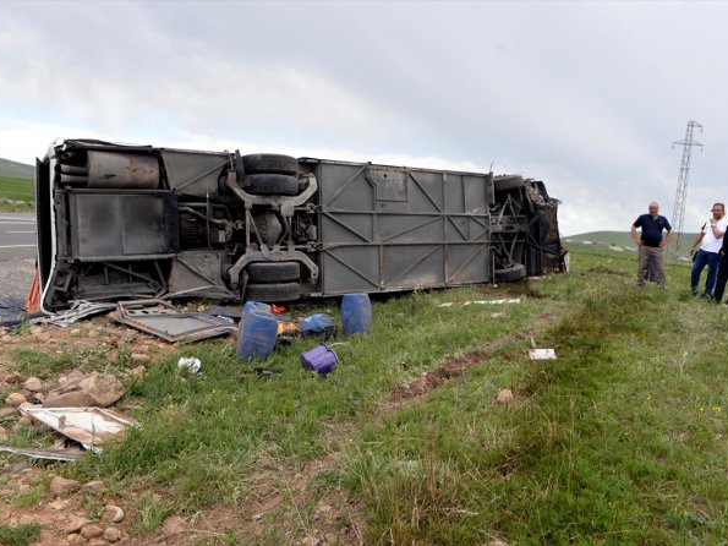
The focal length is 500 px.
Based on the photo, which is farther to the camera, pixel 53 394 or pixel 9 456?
pixel 53 394

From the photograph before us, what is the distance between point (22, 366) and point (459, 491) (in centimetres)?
448

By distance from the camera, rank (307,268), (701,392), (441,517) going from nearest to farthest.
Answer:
1. (441,517)
2. (701,392)
3. (307,268)

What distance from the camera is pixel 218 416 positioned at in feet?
13.9

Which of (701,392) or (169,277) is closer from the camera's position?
(701,392)

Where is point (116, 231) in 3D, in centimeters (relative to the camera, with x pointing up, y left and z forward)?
(62, 374, 771)

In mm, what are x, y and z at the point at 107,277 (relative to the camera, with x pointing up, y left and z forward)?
(-65, 3941, 7810)

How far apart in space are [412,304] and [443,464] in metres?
6.05

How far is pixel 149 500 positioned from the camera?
10.4 ft

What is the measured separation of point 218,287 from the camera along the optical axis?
8.39 metres

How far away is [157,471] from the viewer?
348 centimetres

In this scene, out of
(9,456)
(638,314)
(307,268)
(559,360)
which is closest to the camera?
(9,456)

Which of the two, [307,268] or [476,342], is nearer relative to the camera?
[476,342]

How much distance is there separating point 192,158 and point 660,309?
7.85 m

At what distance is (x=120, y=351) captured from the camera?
5.67 meters

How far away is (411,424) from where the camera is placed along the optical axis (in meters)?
3.97

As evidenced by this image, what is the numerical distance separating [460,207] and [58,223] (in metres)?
7.61

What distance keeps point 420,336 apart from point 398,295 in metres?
3.86

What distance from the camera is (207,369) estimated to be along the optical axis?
5.53m

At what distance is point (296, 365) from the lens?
18.7ft

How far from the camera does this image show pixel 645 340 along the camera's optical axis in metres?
6.12

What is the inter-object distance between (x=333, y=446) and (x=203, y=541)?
1238 millimetres

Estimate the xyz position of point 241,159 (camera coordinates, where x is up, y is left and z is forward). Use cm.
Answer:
(189, 204, 846)
